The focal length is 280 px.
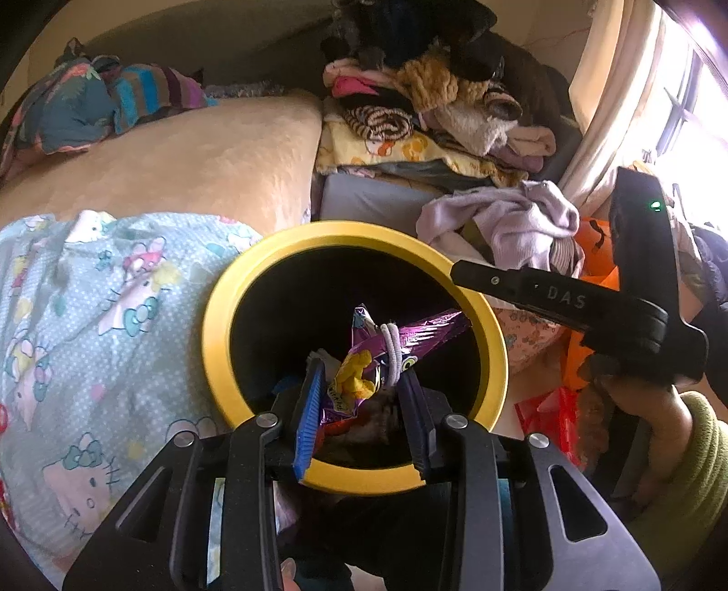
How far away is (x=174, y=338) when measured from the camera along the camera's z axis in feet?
0.623

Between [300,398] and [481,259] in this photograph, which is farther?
[481,259]

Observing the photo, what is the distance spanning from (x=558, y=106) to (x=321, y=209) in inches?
39.16

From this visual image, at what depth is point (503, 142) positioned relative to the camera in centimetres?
69.6

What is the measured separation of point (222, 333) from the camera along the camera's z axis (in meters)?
0.192

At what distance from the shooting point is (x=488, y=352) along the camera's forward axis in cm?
23.8

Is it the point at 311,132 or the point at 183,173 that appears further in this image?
the point at 311,132

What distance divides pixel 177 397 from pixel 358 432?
246 mm

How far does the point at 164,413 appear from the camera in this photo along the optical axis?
15.4 centimetres

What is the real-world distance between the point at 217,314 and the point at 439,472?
193mm

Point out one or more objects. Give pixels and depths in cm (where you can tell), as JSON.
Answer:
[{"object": "white hair tie", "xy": [392, 353]}, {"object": "yellow-rimmed bin", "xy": [214, 346], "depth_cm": 18.1}, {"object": "purple snack wrapper", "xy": [364, 364], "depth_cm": 10.3}, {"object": "cartoon-print blanket", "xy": [91, 328]}]

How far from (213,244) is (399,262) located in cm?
21.6

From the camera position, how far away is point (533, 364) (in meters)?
0.867

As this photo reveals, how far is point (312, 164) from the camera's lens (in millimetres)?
779

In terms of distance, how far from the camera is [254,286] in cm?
24.8

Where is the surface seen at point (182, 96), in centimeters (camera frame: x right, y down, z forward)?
(-62.4, -70.8, 62.2)

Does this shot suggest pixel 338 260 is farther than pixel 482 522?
Yes

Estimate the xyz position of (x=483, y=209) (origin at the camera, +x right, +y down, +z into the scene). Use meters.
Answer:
(0.316, -0.232, 0.652)
